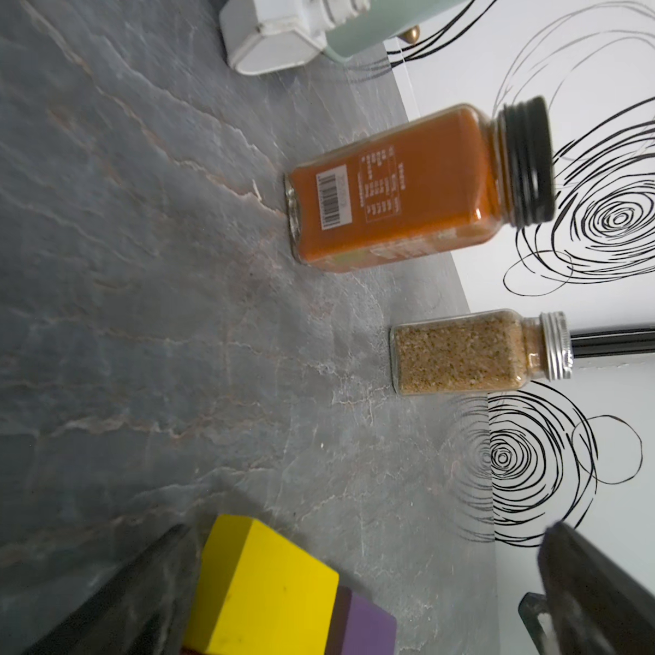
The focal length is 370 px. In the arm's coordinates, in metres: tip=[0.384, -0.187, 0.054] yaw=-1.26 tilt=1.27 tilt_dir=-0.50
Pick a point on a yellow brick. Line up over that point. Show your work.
Yellow brick: at (260, 589)
Spot straight below the gripper: (258, 526)
Error right in the picture ≈ 0.003 m
Error up in the picture ≈ -0.017 m
Picture right, in the arm's axes = (cos(yaw), sin(yaw)) = (cos(-1.26), sin(-1.26)) = (0.306, -0.952)
Picture up, in the arm's axes = (-sin(yaw), cos(yaw)) = (0.952, 0.306)
Move = error right · picture right + error up · picture up = 0.003 · (0.306, -0.952) + (-0.017) · (0.952, 0.306) = (-0.015, -0.008) m
Goal = tip + move = (0.384, -0.187) + (-0.015, -0.008) = (0.369, -0.195) m
Distance to move = √((-0.015)² + (-0.008)²) = 0.017 m
Lined up before moving (within 0.02 m)? 0.017 < 0.02, so yes
